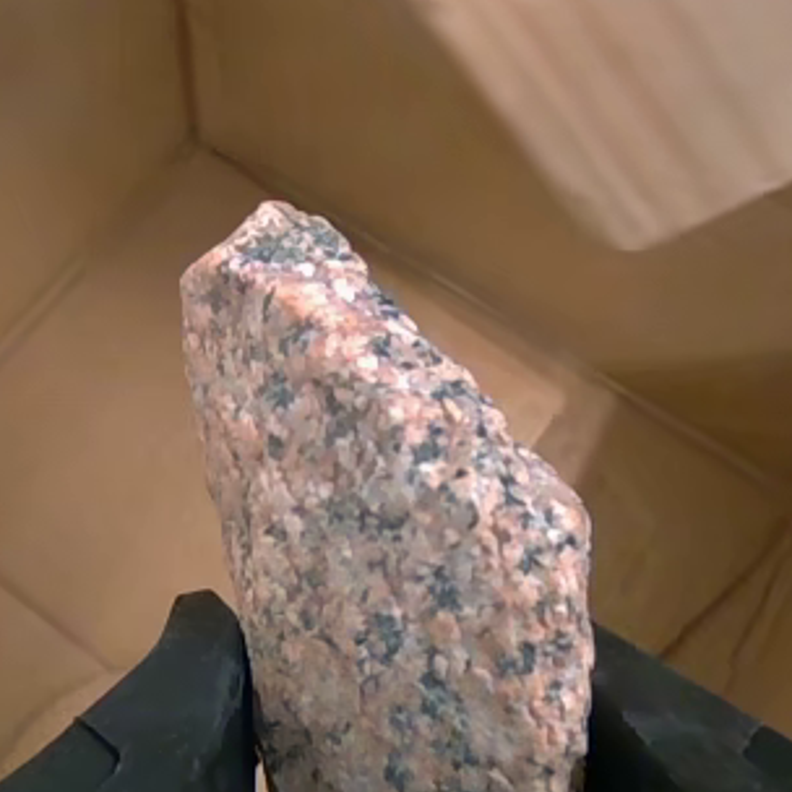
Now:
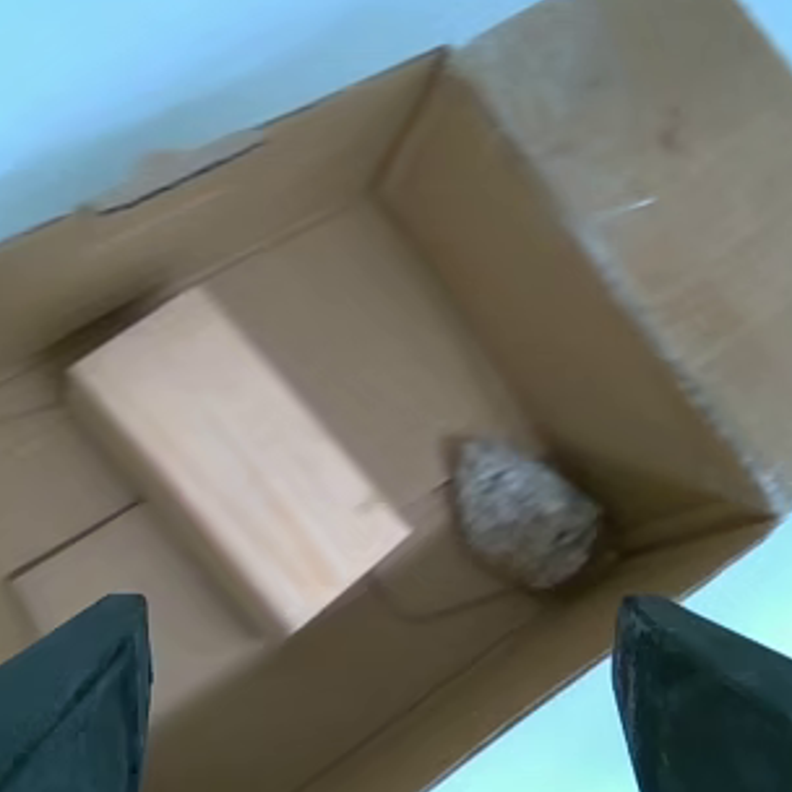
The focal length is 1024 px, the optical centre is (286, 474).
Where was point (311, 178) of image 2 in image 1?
[60, 130]
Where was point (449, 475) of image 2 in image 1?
hidden
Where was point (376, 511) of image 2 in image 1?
hidden
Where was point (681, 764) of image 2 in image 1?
on the gripper
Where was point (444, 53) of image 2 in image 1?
out of view
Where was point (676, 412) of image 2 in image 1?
out of view
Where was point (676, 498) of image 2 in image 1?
out of view
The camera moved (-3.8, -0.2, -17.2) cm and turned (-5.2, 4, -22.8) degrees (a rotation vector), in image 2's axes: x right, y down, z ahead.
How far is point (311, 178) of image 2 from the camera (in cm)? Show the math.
Same point in image 1: (60, 130)
Lens distortion: small
Without the rotation = (60, 130) rotated by (5.2, -4, 22.8) degrees = (154, -60)
Shift in y = -60 - 178 = -238 px
Pixels from centre = -60 - 474 = -534 px
Depth = (focal length * move down - pixels from centre * move ahead) / shift = (1024 * (-0.2) - (-534) * (-17.2)) / (-238) = (-204.8 - 9184.8) / (-238) = -9389.6 / (-238) = 39.5 cm
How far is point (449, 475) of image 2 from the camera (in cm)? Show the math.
Same point in image 1: hidden, so can't triangulate
Depth by eye ~ 42.5 cm
